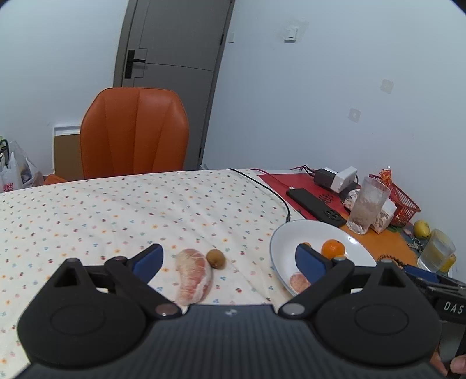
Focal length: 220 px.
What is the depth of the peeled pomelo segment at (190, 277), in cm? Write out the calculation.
Real size ~ 4.4 cm
Opposite edges: (178, 277), (212, 278)
Apparent size = sqrt((212 - 178)**2 + (278 - 277)**2) = 34 px
Depth = focal length * real size / apparent size = 220 * 4.4 / 34 = 28.5 cm
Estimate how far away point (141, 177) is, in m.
0.480
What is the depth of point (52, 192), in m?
0.348
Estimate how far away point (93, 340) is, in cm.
3.9
